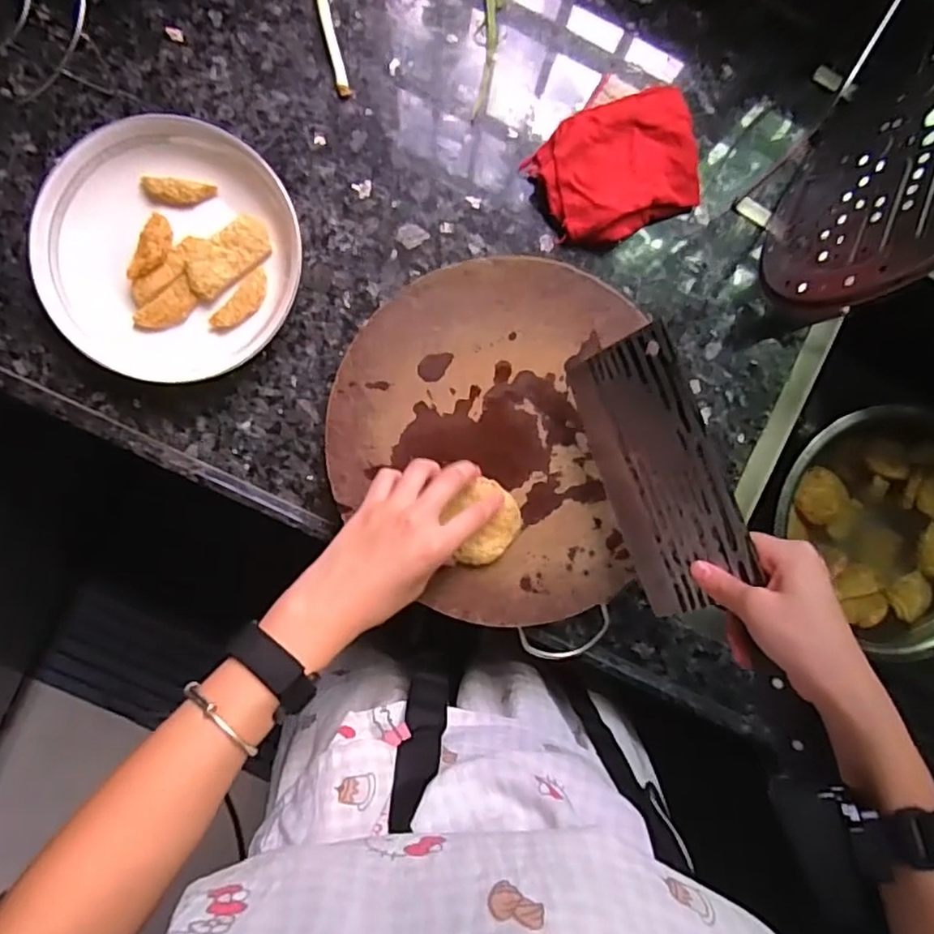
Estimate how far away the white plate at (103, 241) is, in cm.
51.2
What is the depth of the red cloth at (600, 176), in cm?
53.5
